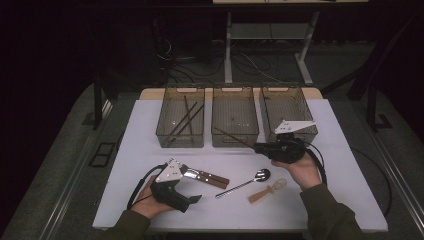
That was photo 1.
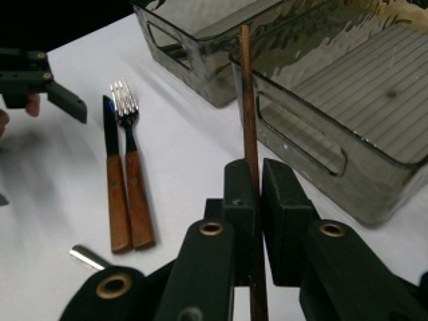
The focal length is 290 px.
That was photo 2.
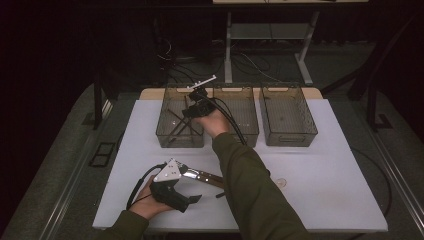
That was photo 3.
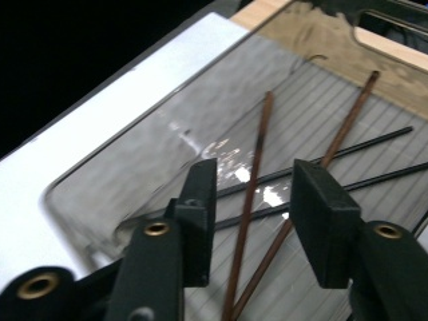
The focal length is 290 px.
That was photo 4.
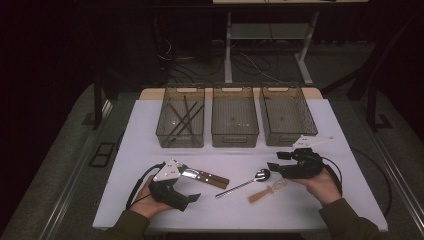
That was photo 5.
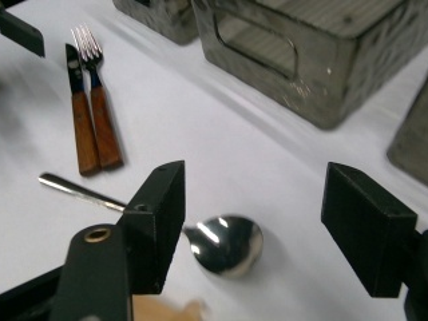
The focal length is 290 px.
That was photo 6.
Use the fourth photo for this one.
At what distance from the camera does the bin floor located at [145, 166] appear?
approx. 21.3 centimetres
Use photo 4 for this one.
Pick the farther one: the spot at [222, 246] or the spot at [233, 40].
the spot at [233, 40]
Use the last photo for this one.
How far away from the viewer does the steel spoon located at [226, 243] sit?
approx. 16.0 centimetres
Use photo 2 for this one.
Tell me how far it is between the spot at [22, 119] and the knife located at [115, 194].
approx. 20.1 centimetres
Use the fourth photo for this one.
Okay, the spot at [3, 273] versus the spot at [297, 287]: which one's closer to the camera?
the spot at [297, 287]
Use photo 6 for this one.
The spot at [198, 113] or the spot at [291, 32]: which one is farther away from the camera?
the spot at [198, 113]
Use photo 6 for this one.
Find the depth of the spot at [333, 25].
approx. 27.9 centimetres
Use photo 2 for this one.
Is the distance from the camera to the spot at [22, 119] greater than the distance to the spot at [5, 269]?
yes
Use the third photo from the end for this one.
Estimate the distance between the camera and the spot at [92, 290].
approx. 6.4 centimetres
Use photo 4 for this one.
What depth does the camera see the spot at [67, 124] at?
approx. 30.2 centimetres
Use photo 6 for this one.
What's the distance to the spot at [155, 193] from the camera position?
approx. 8.0 centimetres
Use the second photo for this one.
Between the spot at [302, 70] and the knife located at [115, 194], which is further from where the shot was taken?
the spot at [302, 70]
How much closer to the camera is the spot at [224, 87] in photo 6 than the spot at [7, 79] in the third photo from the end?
4.7 centimetres
